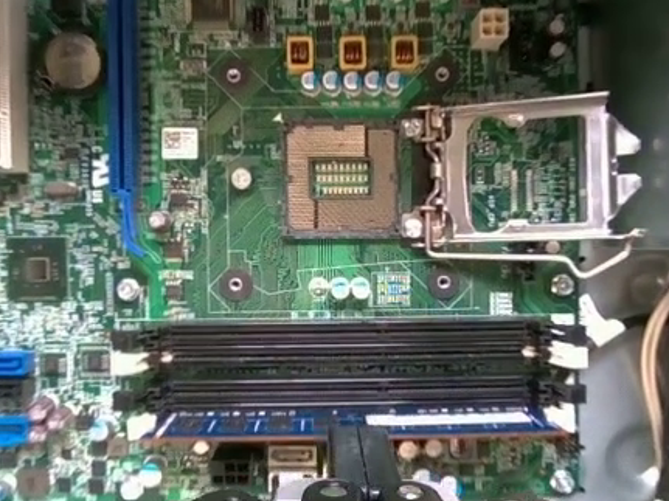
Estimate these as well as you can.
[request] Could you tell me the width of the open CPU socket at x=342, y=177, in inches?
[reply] ~1.6in.
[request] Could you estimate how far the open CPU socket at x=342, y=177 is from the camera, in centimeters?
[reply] ~22.1cm.
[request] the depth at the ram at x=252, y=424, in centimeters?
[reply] ~20.7cm.
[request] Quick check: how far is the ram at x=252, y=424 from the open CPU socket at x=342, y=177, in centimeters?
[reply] ~9.2cm.
